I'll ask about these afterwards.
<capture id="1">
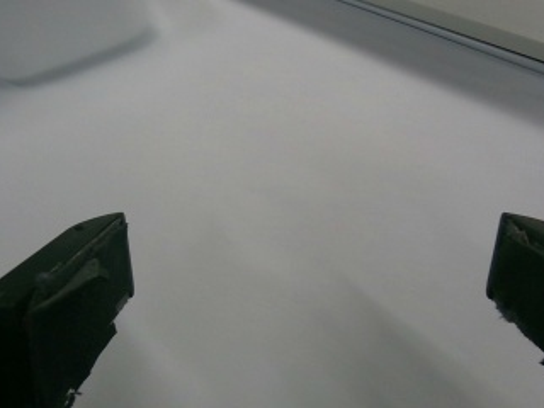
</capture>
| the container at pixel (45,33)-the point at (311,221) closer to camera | The point at (311,221) |
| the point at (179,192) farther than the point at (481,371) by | 5.7 centimetres |
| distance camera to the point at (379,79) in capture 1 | 21.6 centimetres |
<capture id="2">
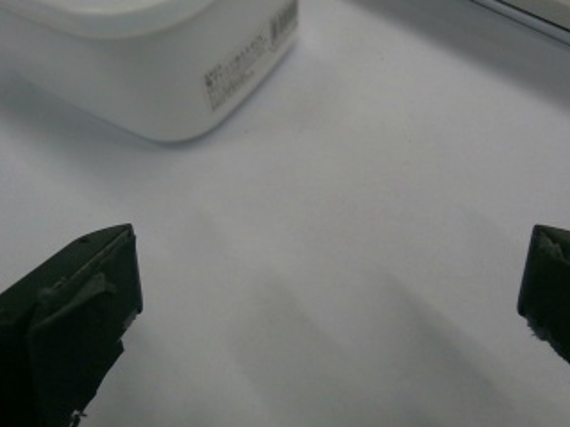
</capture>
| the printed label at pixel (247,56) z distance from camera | 16.2 centimetres |
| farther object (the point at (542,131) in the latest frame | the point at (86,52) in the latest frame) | The point at (542,131) in the latest frame |
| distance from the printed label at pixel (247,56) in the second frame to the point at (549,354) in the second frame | 15.3 centimetres |
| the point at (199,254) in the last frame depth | 14.2 centimetres |
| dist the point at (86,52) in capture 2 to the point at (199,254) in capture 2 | 7.7 centimetres |
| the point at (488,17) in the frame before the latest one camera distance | 21.5 centimetres |
